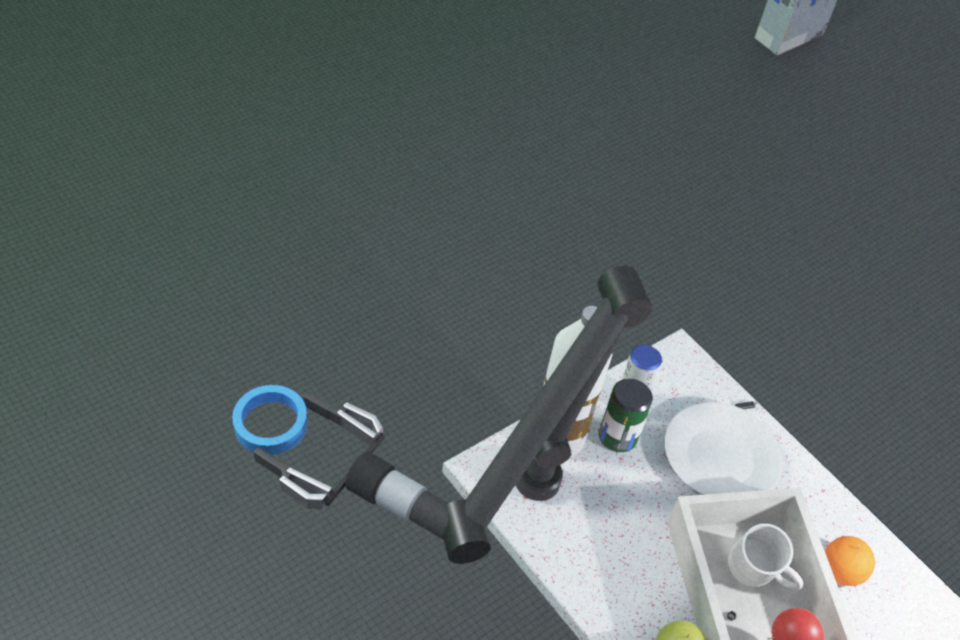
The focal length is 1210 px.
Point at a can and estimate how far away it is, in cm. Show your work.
Pixel: (625, 415)
Endpoints: (606, 409), (644, 421)
Size in the image = sqrt((644 - 606)^2 + (421 - 409)^2) = 40 px
True size: about 6.3 cm
Depth = focal length * true size / size in the image = 1210 * 6.3 / 40 = 190.6 cm
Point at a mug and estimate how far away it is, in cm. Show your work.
Pixel: (763, 557)
Endpoints: (729, 553), (791, 557)
Size in the image = sqrt((791 - 729)^2 + (557 - 553)^2) = 62 px
True size: about 9.1 cm
Depth = focal length * true size / size in the image = 1210 * 9.1 / 62 = 177.6 cm
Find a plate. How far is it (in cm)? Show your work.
Pixel: (722, 450)
Endpoints: (666, 451), (777, 443)
Size in the image = sqrt((777 - 666)^2 + (451 - 443)^2) = 111 px
True size: about 19.1 cm
Depth = focal length * true size / size in the image = 1210 * 19.1 / 111 = 208.2 cm
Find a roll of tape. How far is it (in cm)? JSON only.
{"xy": [264, 397], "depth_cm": 166.7}
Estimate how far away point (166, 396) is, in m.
2.771
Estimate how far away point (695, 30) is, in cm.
391.8
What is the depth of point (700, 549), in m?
1.798
